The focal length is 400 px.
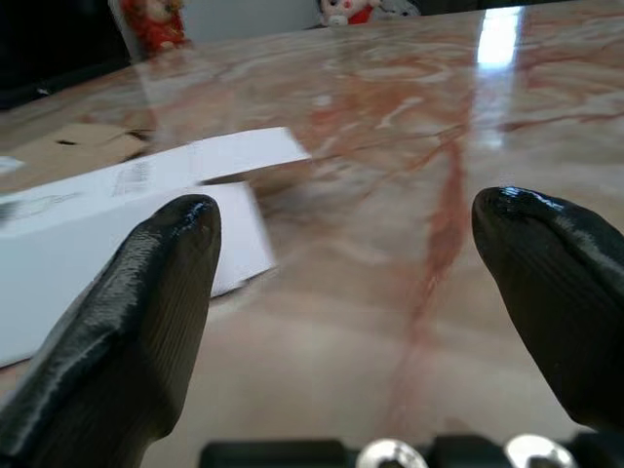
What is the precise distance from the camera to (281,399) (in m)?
0.129

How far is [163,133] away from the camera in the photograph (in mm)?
391

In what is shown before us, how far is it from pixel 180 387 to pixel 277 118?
32.2 cm

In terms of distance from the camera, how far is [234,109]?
0.416 metres

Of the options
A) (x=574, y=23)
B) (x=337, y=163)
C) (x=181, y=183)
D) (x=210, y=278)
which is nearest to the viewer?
(x=210, y=278)

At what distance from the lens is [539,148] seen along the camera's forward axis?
0.767ft

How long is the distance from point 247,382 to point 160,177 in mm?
125

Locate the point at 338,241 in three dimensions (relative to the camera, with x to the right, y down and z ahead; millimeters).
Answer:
(15, 7, 193)

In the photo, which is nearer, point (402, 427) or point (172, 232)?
point (172, 232)

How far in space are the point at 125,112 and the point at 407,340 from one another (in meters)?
0.472

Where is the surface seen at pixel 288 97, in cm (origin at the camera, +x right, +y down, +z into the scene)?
(-2.1, -13.9, 42.1)

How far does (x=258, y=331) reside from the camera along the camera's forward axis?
0.506ft

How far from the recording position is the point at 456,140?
26.2 cm

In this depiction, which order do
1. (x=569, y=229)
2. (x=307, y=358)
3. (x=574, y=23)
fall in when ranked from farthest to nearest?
(x=574, y=23), (x=307, y=358), (x=569, y=229)

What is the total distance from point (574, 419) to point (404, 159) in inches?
7.89

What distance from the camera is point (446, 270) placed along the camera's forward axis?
16.4 centimetres

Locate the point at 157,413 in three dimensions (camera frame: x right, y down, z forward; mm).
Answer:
(-25, 31, 65)

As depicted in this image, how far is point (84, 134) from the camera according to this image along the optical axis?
38.4 centimetres

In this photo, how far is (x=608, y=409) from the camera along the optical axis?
6.2cm

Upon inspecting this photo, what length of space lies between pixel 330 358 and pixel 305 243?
0.232 feet

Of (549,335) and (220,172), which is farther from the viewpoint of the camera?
(220,172)

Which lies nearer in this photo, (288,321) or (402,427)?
(402,427)

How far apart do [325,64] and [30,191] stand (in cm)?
39.1
